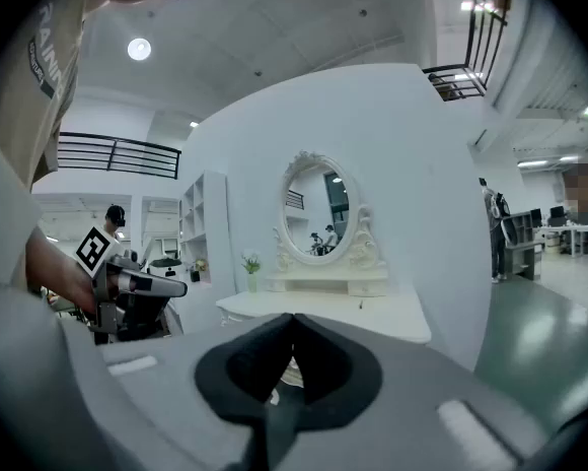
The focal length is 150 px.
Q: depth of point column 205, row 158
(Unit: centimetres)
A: 191.1 centimetres.
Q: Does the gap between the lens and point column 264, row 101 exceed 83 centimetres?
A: Yes.
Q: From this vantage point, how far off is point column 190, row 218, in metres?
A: 1.647 metres.
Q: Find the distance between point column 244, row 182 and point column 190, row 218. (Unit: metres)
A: 0.897 metres.
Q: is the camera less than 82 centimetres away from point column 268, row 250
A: No.
